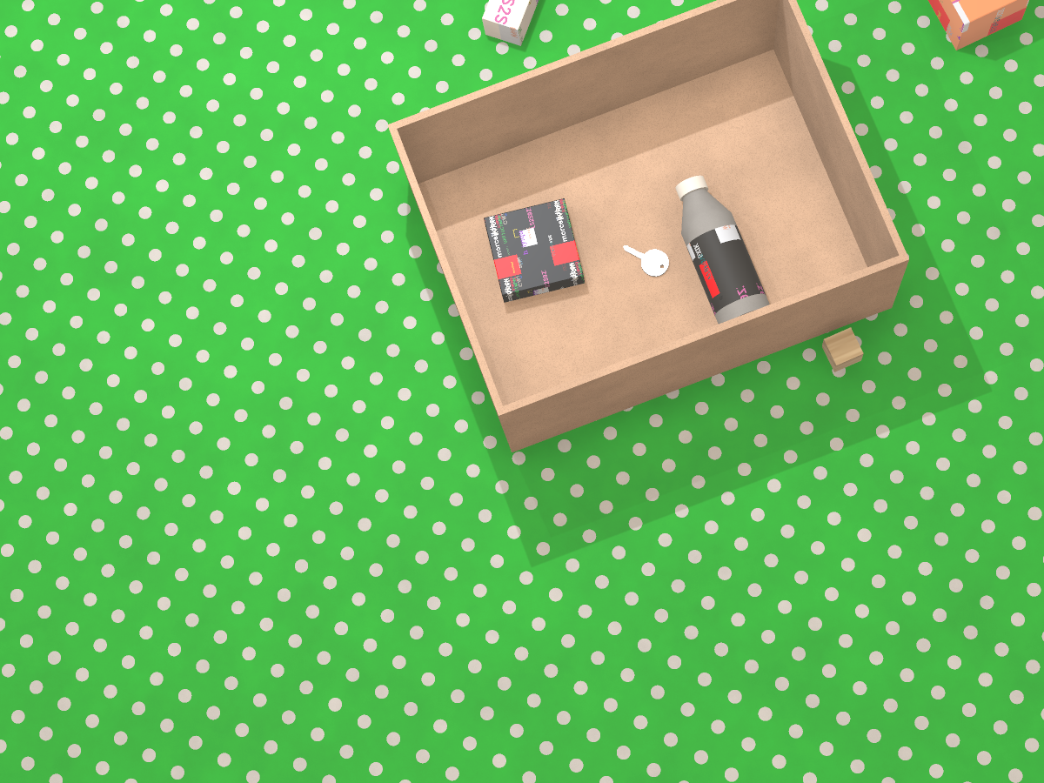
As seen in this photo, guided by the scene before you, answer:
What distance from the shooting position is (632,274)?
7.320 feet

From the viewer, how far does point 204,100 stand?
230.6cm

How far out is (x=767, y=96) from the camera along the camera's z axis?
2263 millimetres

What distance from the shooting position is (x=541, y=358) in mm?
2218

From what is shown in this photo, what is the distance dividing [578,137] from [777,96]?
0.672 ft

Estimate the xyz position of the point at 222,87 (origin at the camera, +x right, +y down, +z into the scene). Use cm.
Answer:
(-30.8, -31.3, 230.8)

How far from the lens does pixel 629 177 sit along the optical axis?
2.254 metres

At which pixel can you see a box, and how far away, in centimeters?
[534,250], 221.5 centimeters

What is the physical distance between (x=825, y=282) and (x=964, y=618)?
355mm

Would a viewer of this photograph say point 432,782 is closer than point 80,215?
Yes

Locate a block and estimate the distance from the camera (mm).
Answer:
(842, 350), 2173 mm

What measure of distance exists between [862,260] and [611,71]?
0.312 meters

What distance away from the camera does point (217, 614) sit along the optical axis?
2186 mm

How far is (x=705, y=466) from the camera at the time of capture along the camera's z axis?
218.6 centimetres

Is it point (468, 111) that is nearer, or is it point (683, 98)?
point (468, 111)

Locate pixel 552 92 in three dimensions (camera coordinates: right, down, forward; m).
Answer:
(0.029, -0.288, 2.163)

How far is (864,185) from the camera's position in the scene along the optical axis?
6.832 feet

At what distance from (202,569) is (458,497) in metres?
0.261
